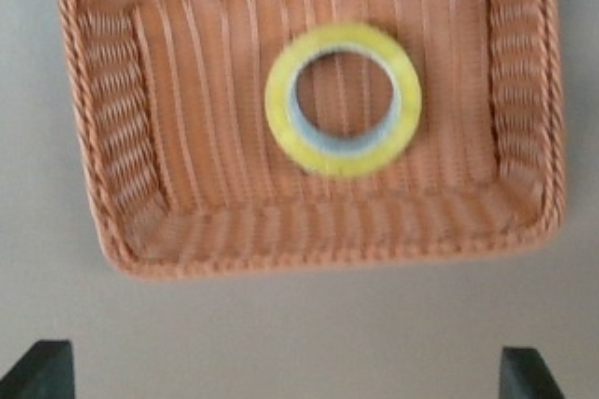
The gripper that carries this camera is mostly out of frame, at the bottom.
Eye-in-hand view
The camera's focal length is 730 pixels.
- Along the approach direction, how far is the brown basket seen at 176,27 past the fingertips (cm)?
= 41.4
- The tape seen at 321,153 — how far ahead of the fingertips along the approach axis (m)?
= 0.375
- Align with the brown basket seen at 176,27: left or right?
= left
